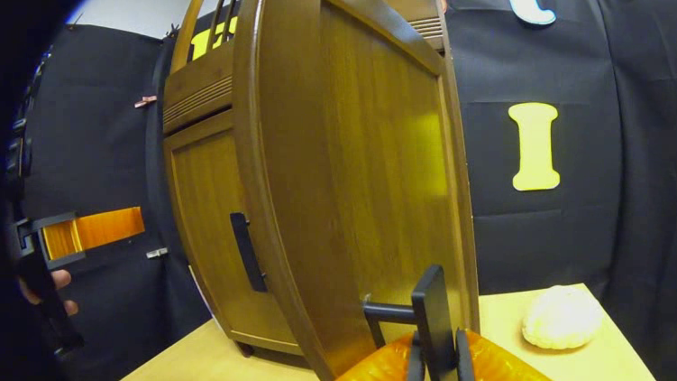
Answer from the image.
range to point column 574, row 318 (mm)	362
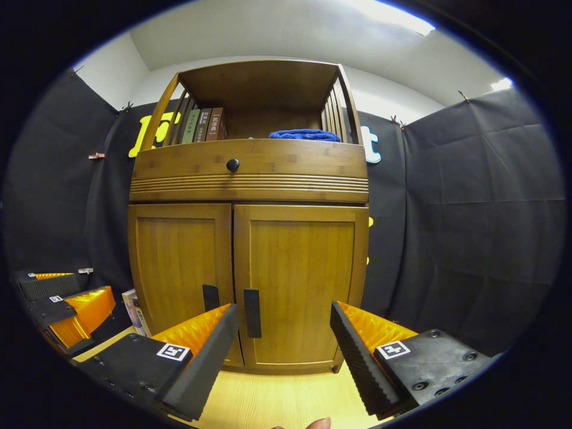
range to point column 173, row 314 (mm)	347
